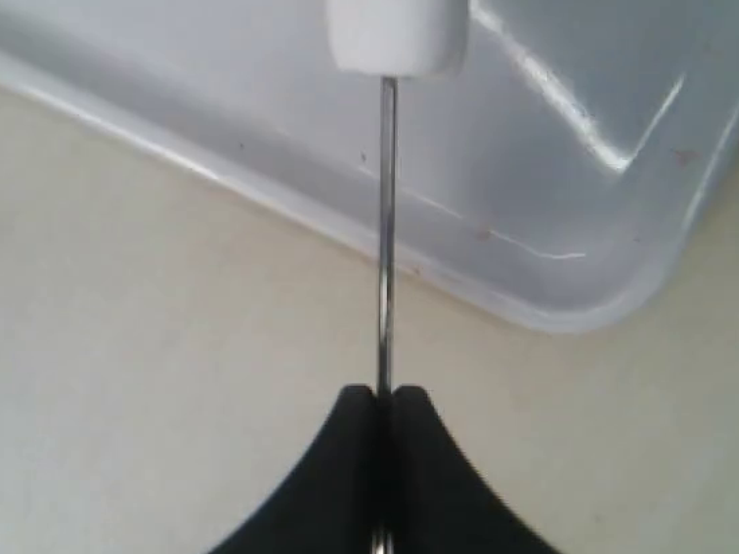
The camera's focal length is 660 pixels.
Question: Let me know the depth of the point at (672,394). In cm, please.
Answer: It's 19.1 cm away.

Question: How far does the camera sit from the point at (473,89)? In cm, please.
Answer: That's 17.2 cm.

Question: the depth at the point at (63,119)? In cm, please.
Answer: Depth: 16.5 cm.

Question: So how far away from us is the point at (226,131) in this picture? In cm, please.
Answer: Maybe 16.4 cm.

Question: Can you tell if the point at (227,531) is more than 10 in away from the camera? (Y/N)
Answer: N.

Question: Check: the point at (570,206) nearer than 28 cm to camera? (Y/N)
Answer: Y.

